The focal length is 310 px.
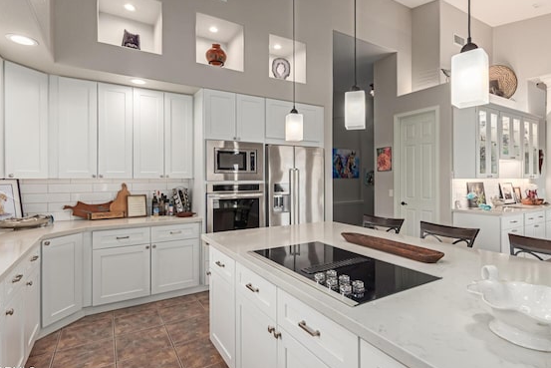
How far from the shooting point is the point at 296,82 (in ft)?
14.3

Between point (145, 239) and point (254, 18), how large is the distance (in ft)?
9.93

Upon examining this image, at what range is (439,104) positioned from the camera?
4.41 m

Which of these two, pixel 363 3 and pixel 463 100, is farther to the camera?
pixel 363 3

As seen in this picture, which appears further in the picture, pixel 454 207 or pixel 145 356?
pixel 454 207

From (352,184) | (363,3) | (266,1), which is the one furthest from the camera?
(352,184)

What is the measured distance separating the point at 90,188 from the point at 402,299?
3.56 metres

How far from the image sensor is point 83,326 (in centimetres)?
290

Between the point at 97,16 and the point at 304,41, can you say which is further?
the point at 304,41

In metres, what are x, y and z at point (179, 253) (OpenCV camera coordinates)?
(-1.07, 0.78, 3.52)

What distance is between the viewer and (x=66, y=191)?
3.45m

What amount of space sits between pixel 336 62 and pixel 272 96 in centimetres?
246

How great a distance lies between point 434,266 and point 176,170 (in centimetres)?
308

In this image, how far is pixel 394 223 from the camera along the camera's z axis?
2.67 m

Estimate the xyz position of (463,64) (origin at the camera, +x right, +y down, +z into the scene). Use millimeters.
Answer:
(917, -582, 1469)

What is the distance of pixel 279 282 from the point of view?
1.41 metres

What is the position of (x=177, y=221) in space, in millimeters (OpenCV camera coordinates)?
(-1077, 418, 3473)

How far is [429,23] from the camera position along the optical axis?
16.7 ft

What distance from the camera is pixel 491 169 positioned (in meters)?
4.51

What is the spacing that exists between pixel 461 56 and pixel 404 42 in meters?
4.39

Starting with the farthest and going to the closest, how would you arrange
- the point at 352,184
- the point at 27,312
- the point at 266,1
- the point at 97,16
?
1. the point at 352,184
2. the point at 266,1
3. the point at 97,16
4. the point at 27,312

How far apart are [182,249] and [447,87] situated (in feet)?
13.6

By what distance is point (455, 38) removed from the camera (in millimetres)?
5097
